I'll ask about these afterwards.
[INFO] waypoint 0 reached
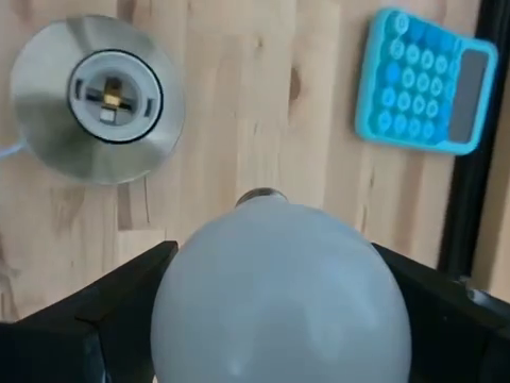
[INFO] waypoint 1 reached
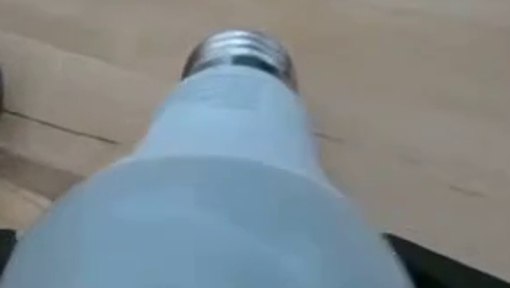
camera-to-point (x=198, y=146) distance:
2.9 inches
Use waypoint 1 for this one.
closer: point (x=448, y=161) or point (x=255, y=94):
point (x=255, y=94)
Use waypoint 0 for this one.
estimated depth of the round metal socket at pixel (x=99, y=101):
7.7 inches
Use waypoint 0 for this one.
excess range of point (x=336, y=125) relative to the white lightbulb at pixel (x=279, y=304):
9.3 inches
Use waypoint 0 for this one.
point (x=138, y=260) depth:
3.3 inches
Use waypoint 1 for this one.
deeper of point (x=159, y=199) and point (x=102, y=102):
point (x=102, y=102)
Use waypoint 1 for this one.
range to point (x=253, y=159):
2.9 inches
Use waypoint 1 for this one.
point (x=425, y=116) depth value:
5.4 inches
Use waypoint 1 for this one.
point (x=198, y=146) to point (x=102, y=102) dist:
3.2 inches
